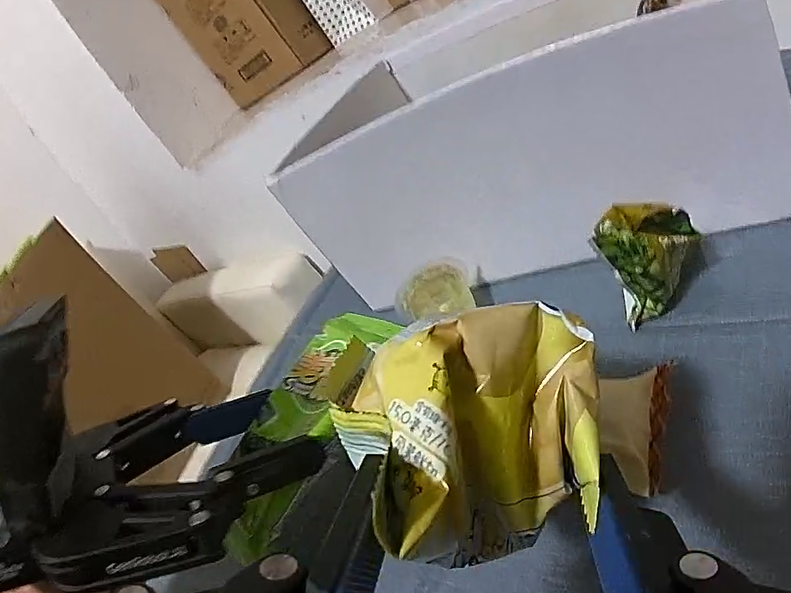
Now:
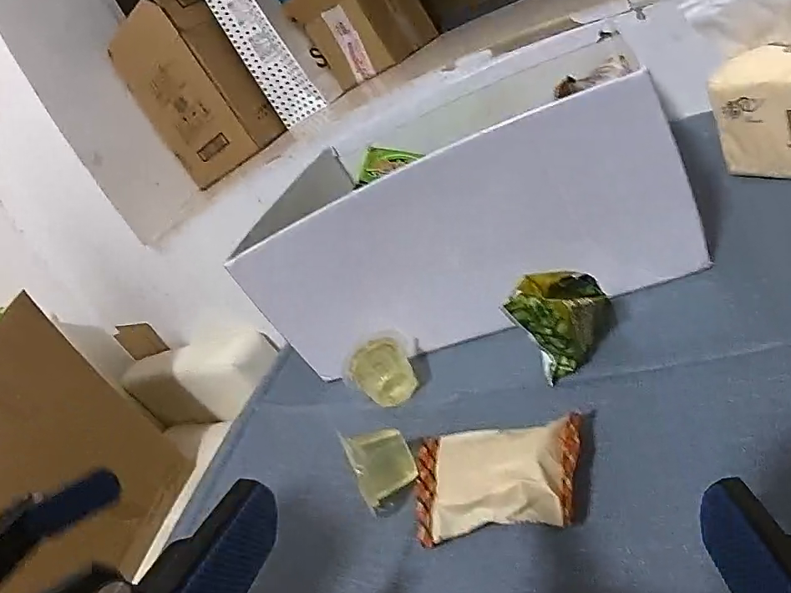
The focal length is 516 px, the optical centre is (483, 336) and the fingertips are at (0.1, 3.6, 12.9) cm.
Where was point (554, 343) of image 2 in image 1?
[641, 283]
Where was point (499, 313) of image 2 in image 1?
[584, 246]
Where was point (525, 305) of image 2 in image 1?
[617, 239]
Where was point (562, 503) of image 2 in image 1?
[649, 469]
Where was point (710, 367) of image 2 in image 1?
out of view
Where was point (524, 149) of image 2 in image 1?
[611, 65]
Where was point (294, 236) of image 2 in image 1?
[346, 150]
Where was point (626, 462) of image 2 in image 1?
[719, 427]
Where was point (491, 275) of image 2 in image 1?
[567, 204]
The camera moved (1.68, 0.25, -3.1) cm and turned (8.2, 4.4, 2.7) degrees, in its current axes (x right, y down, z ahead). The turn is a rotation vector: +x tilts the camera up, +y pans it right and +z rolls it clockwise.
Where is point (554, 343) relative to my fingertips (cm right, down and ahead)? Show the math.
Same point in image 1: (641, 283)
Lens distortion: too large to triangulate
Depth ≈ 25.3 cm
Right of the camera = (x - centre x) · depth / focal length = (554 - 483) · 25.3 / 516 = 3.5 cm
Down from the camera = (y - centre y) · depth / focal length = (343 - 336) · 25.3 / 516 = 0.3 cm
From the fingertips = (right, down, depth) - fingertips = (3.5, 0.3, 25.3) - (0.1, 3.6, 12.9) = (3.4, -3.3, 12.4) cm
Between the fingers? no
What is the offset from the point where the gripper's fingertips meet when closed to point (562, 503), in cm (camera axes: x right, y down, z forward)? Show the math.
Same point in image 1: (649, 469)
Lens distortion: too large to triangulate
Depth ≈ 19.7 cm
Right of the camera ≈ 3.2 cm
Down from the camera ≈ 6.7 cm
From the fingertips = (right, down, depth) - fingertips = (3.2, 6.7, 19.7) - (0.1, 3.6, 12.9) = (3.1, 3.1, 6.8) cm
Between the fingers? no
